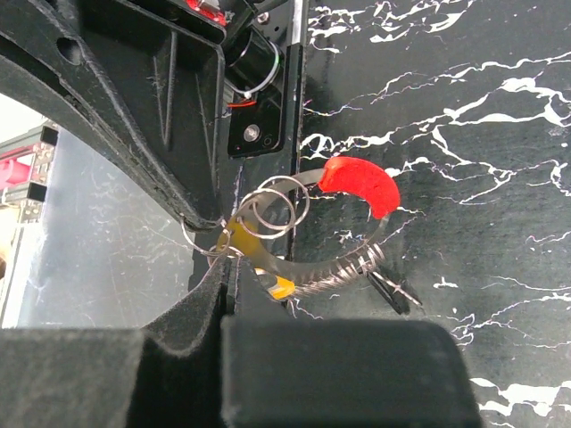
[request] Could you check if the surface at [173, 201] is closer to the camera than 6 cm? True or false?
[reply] False.
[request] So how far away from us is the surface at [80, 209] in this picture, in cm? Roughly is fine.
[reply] 58
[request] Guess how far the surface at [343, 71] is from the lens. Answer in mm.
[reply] 390
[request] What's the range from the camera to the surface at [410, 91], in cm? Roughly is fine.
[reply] 35
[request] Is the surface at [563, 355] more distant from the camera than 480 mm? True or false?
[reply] False.
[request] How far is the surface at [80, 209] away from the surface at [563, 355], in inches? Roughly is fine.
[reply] 24
